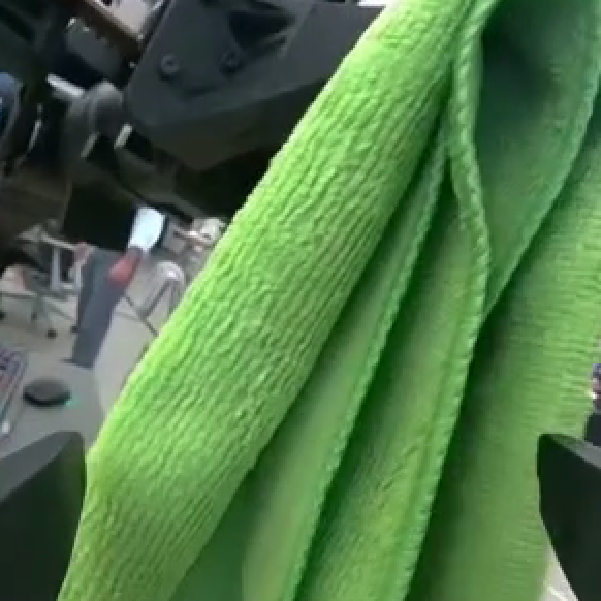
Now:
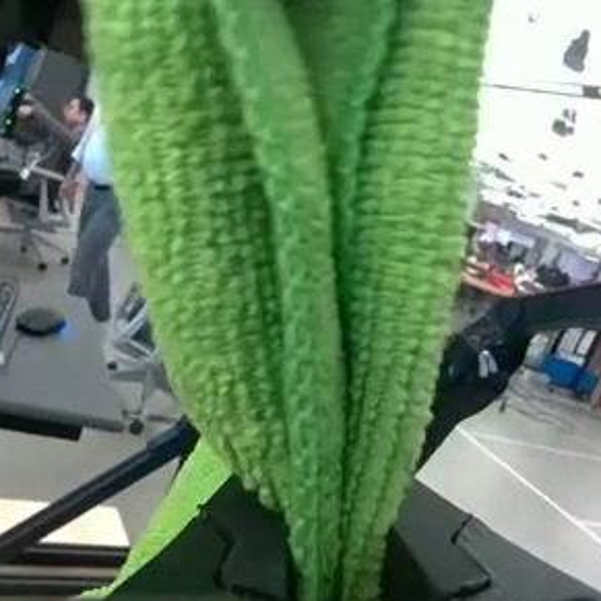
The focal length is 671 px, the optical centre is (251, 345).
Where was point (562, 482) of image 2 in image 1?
hidden
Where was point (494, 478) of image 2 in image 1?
hidden
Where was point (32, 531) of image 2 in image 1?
out of view
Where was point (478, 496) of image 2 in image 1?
hidden
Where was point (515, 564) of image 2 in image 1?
on the gripper
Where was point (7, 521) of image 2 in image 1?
out of view
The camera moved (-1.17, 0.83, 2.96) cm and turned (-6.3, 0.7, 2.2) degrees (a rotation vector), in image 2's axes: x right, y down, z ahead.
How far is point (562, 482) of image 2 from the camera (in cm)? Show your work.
Match in image 1: hidden, so can't triangulate
Depth by eye ≈ 415.8 cm
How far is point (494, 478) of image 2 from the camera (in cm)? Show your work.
Match in image 1: hidden, so can't triangulate
Depth by eye ≈ 387.4 cm
